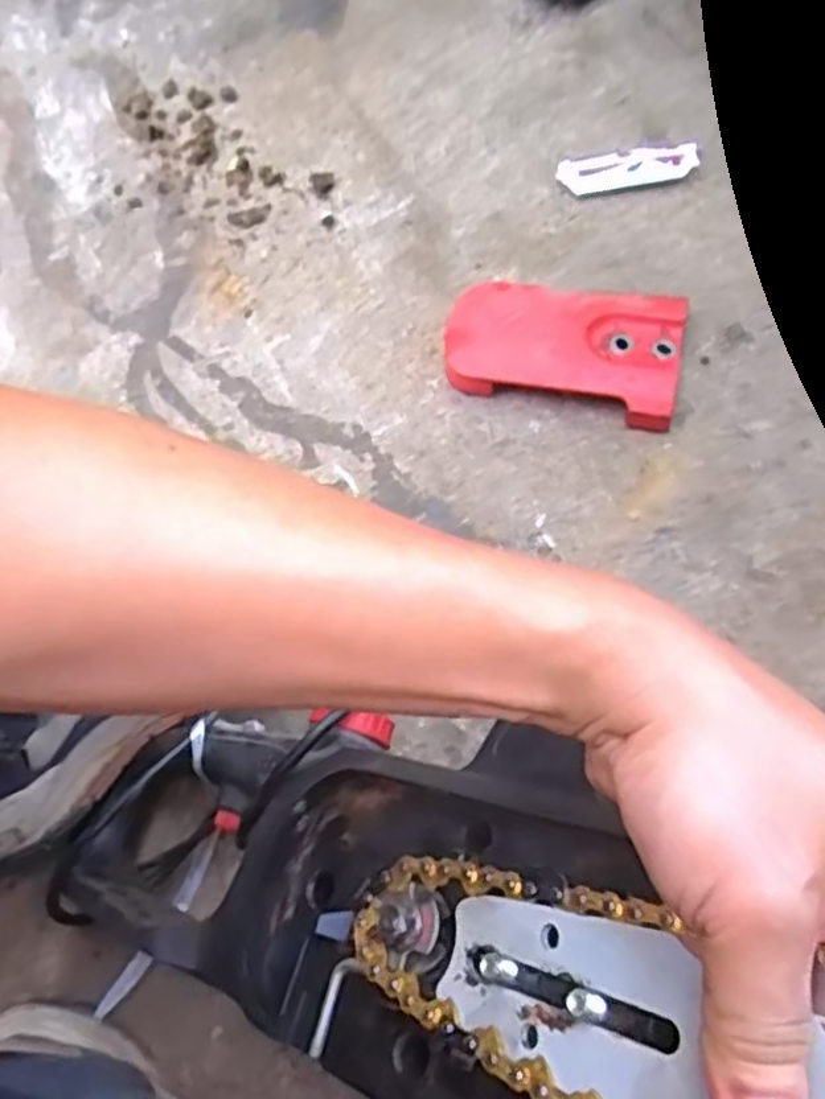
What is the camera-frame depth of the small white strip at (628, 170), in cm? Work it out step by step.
Edges: (556, 180), (700, 158)
Actual size parallel to the image plane ≈ 12.0 cm
Size in the image = sqrt((700 - 556)^2 + (180 - 158)^2) = 146 px
Focal length ≈ 810 px
Depth = focal length * actual size / size in the image = 810 * 12.0 / 146 = 66.6 cm
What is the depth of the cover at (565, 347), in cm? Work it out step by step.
Edges: (442, 335), (680, 366)
Actual size parallel to the image plane ≈ 17.7 cm
Size in the image = sqrt((680 - 442)^2 + (366 - 335)^2) = 240 px
Depth = focal length * actual size / size in the image = 810 * 17.7 / 240 = 59.7 cm
